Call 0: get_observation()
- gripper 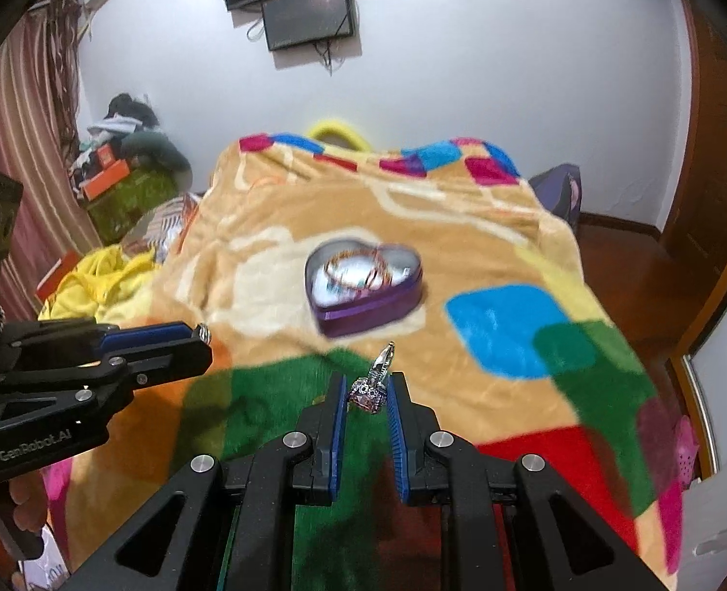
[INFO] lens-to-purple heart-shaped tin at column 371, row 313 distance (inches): 8.7
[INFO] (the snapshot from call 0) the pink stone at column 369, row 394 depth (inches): 4.6
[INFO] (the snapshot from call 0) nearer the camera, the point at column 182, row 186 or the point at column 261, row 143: point at column 261, row 143
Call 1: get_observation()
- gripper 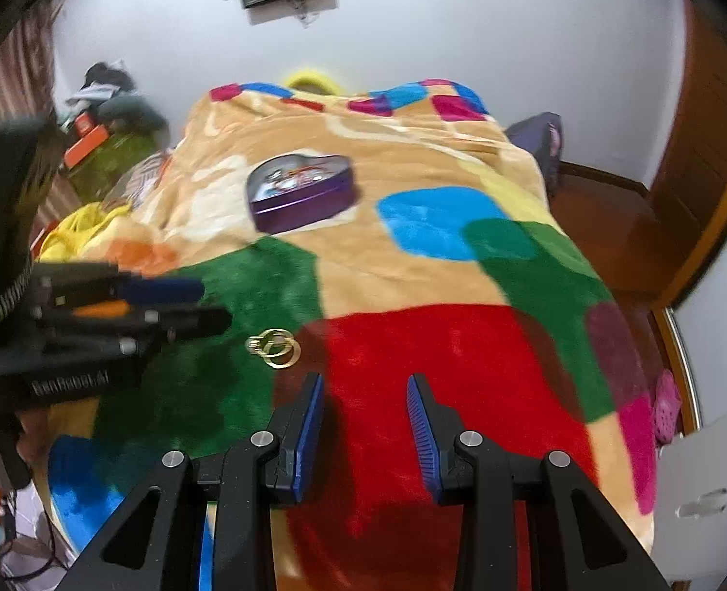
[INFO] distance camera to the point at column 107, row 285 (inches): 5.0
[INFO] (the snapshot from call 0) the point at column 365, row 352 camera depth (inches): 8.0
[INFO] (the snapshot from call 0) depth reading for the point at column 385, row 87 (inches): 43.9
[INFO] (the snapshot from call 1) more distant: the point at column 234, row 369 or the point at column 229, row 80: point at column 229, row 80
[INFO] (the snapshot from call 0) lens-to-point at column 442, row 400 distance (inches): 6.4
